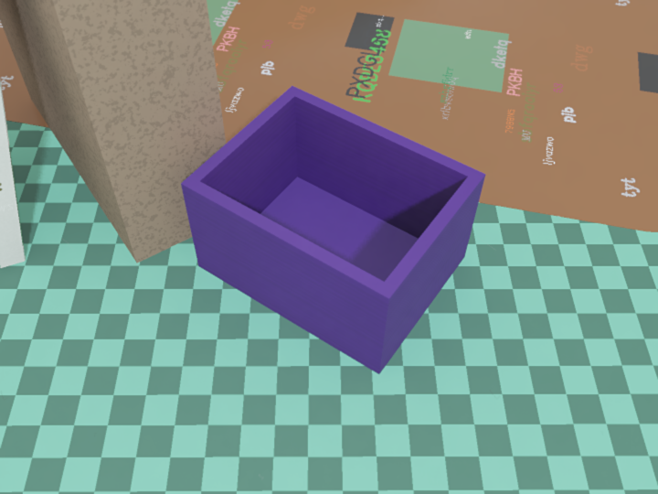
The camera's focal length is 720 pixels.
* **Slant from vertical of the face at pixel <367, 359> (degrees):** 0°
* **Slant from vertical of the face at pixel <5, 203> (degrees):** 0°
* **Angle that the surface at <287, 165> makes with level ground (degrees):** 90°
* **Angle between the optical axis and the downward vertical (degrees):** 39°
